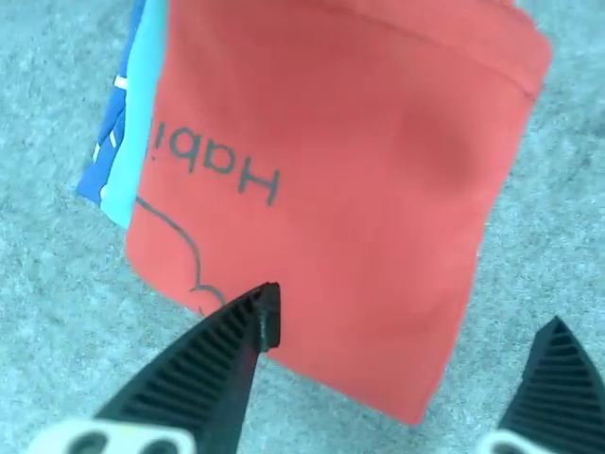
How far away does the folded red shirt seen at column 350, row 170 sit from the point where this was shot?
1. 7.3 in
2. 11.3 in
1

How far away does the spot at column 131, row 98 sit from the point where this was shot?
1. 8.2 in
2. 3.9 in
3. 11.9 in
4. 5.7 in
1

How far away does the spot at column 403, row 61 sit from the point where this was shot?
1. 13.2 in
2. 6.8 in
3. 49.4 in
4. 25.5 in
2

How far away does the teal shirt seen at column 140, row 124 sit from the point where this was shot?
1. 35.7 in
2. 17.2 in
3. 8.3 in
3

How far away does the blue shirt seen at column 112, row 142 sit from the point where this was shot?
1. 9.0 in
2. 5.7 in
1

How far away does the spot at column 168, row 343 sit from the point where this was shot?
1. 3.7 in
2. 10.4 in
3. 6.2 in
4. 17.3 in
2

